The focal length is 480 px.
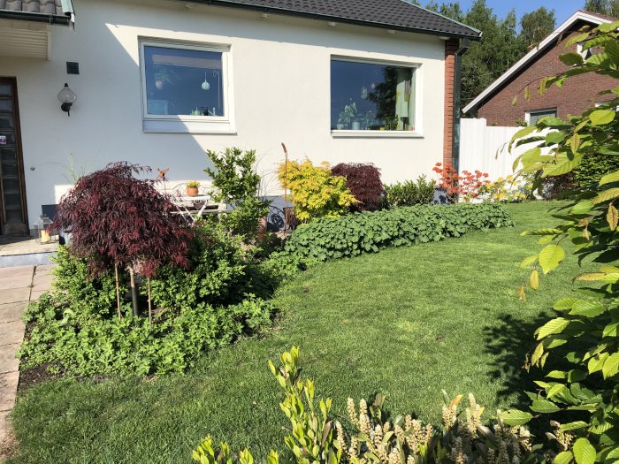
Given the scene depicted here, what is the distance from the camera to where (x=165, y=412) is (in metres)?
3.12

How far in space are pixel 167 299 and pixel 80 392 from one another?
1234 mm

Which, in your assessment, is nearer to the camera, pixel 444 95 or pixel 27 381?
pixel 27 381

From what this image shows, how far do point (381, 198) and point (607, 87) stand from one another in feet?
39.0

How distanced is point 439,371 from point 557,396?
1954 mm

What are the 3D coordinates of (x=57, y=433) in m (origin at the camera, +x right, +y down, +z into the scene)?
(-1.52, 1.22, 2.89)

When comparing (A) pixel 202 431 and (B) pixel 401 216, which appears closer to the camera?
(A) pixel 202 431

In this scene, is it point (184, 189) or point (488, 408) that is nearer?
point (488, 408)

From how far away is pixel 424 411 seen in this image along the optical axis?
305 cm

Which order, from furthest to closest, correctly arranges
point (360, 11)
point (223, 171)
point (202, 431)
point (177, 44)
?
point (360, 11)
point (177, 44)
point (223, 171)
point (202, 431)

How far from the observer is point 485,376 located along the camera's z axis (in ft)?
11.4

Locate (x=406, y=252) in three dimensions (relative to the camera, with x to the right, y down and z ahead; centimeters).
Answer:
(149, 31, 739)

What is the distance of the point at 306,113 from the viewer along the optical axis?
9781 mm

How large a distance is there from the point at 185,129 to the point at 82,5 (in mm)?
2457

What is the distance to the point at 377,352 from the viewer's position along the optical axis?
13.0ft

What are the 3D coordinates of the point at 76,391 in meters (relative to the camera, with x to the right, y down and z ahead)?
(-1.66, 1.13, 3.40)

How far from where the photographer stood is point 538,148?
5.15ft

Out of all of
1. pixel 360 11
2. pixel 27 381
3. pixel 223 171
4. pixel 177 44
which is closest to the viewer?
pixel 27 381

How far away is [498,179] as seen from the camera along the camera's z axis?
12.3 metres

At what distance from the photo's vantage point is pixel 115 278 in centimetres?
456

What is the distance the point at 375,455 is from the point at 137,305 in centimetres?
330

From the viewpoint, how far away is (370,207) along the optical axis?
985 cm

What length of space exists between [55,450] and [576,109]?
2219cm
